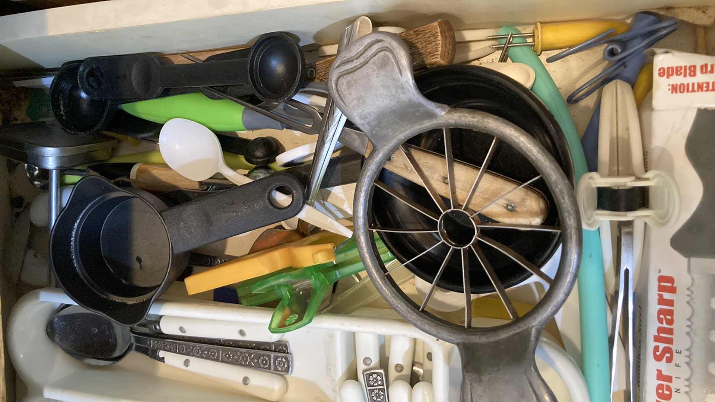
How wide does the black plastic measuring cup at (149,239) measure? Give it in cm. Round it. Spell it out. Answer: Six centimetres
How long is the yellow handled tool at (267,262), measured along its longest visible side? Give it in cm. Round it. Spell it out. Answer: Nine centimetres
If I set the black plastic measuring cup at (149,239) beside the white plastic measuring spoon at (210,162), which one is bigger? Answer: The black plastic measuring cup
